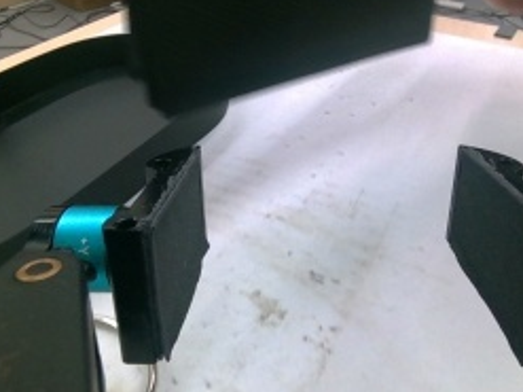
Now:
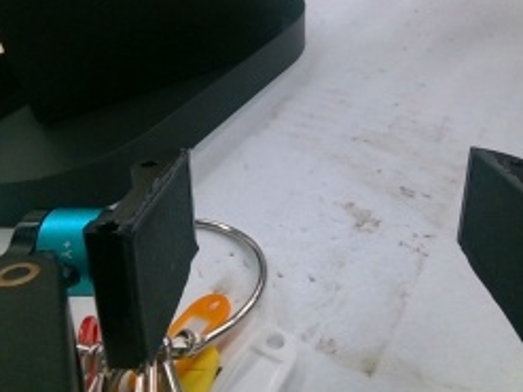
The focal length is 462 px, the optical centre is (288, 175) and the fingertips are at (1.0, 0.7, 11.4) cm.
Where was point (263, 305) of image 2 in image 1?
out of view
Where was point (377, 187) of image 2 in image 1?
[286, 272]
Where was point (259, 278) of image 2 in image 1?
[151, 386]
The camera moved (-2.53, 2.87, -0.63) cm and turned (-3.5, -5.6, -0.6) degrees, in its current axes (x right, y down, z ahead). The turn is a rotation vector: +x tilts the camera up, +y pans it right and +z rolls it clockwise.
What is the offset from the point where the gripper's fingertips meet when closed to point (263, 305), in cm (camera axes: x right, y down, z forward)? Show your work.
In image 1: out of view, so can't triangulate
Depth by eye ~ 19.2 cm
Right of the camera = (x - centre x) * depth / focal length = (263 - 288) * 19.2 / 462 = -1.0 cm
Down from the camera = (y - centre y) * depth / focal length = (305 - 175) * 19.2 / 462 = 5.4 cm
Offset = (right, down, depth) - fingertips = (-1.0, 5.4, 19.2) - (1.0, 0.7, 11.4) = (-2.0, 4.7, 7.8) cm
Between the fingers? no
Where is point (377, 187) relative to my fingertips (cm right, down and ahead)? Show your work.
In image 1: (286, 272)
Lens distortion: small
With the camera's turn undone = (286, 272) rotated by (3.5, 5.6, 0.6) degrees = (330, 243)
Disparity in y = 243 - 187 = 56 px
Pixels from centre = 243 - 175 = 68 px
Depth = (focal length * move down - pixels from centre * move ahead) / disparity = (462 * 2.87 - 68 * (-0.63)) / 56 = (1325.94 - (-42.84)) / 56 = 1368.78 / 56 = 24.4 cm
Right of the camera = (x - centre x) * depth / focal length = (377 - 288) * 24.4 / 462 = 4.7 cm
Down from the camera = (y - centre y) * depth / focal length = (187 - 175) * 24.4 / 462 = 0.6 cm
Offset = (right, down, depth) - fingertips = (4.7, 0.6, 24.4) - (1.0, 0.7, 11.4) = (3.7, -0.1, 13.0) cm
Between the fingers? no
